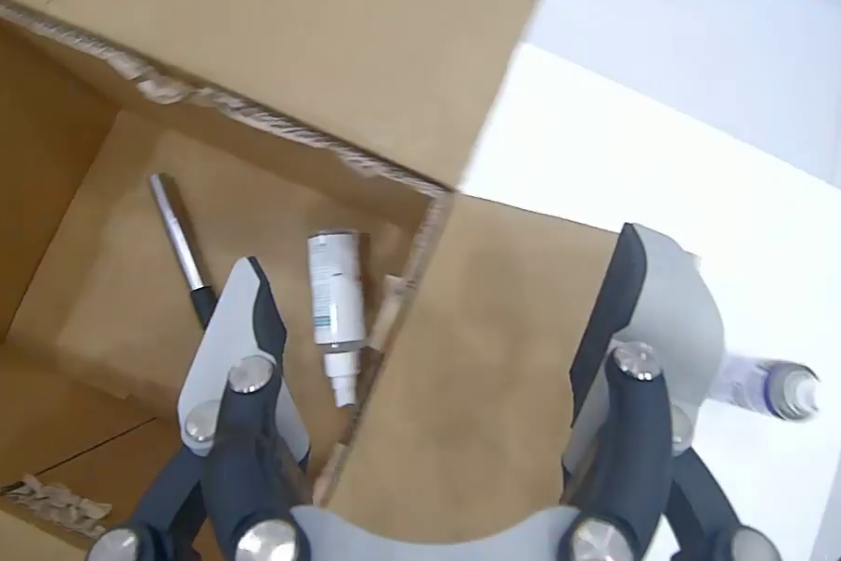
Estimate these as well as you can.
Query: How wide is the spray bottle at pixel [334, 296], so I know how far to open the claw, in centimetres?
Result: 4 cm
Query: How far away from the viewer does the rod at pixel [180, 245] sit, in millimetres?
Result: 358 mm
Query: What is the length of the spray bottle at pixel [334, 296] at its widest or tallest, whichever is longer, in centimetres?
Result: 13 cm
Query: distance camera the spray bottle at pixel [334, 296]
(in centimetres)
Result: 34 cm
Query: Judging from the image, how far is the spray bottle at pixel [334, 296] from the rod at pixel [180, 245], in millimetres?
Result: 135 mm
